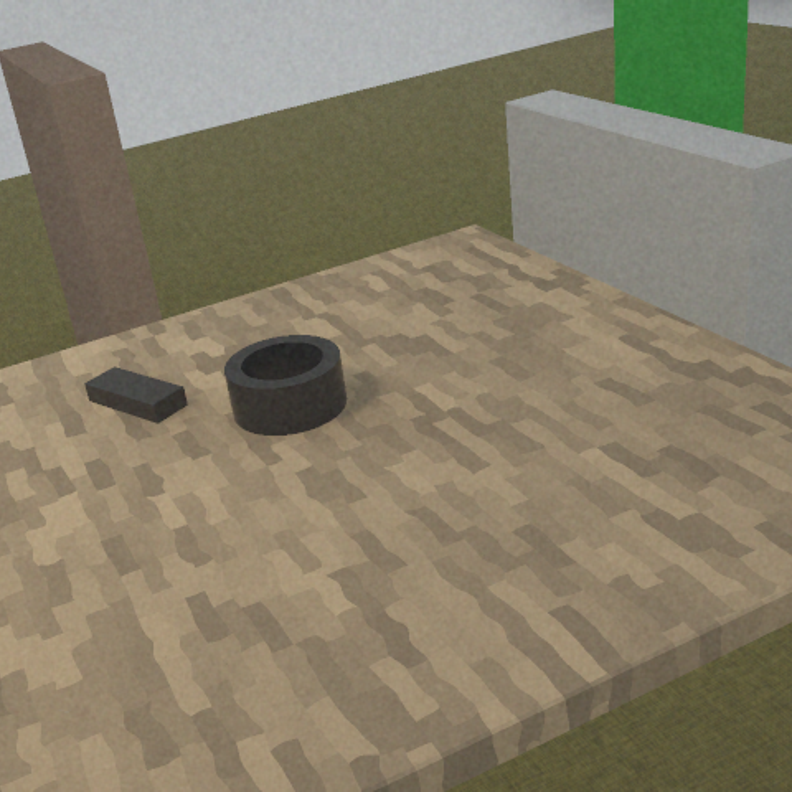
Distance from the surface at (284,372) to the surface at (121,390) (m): 0.159 meters
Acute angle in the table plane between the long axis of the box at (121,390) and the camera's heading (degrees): 51°
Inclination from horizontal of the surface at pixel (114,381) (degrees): 1°
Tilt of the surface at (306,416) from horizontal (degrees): 90°
